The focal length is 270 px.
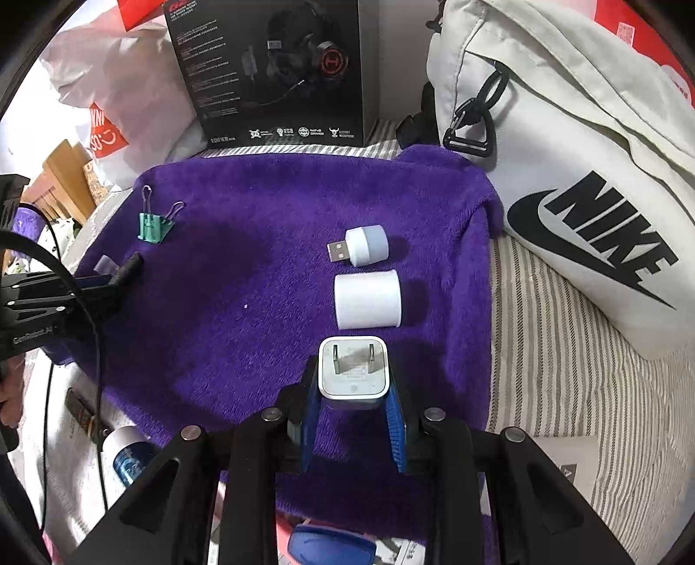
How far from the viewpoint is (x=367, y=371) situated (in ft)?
0.322

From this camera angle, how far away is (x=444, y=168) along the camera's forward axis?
16.2 cm

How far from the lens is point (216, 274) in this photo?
0.563 ft

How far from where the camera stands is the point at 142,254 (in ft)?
0.621

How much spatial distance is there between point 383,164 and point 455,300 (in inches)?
4.21

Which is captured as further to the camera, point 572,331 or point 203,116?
point 203,116

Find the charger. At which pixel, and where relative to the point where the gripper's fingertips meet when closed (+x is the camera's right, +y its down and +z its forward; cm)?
[353,370], offset (-0.1, -0.8, -3.1)

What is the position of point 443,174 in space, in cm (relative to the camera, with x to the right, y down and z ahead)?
(6.1, -8.3, 16.1)

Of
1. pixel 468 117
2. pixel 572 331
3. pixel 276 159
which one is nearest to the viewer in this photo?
pixel 468 117

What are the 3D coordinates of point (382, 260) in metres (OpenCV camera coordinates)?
(0.017, -0.021, 0.158)

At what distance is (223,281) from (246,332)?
0.147ft

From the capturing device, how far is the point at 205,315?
156 millimetres

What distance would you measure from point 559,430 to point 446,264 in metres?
0.131

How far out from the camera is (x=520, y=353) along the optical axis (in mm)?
138

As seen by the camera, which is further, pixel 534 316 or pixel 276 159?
pixel 276 159

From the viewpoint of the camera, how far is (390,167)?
0.171 meters

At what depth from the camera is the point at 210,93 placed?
20.5cm

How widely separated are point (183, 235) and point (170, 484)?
0.209 meters
